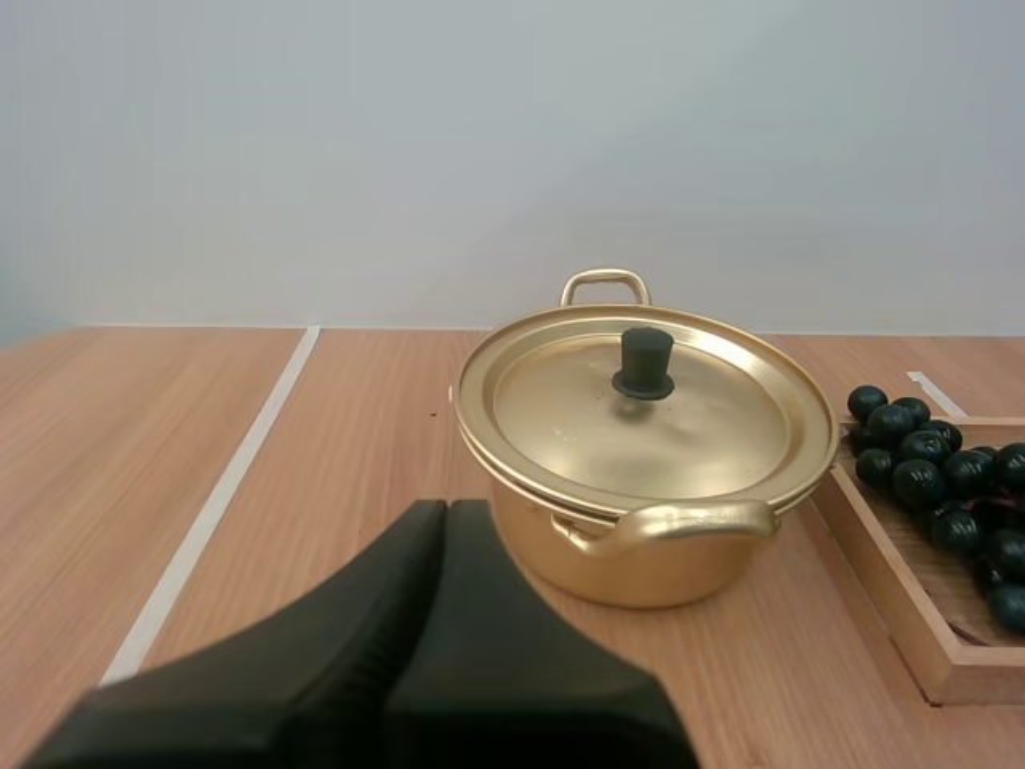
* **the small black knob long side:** 33 mm
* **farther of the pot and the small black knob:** the small black knob
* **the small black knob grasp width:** 21 mm
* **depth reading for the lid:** 275 mm
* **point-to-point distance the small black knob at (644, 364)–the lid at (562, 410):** 41 mm
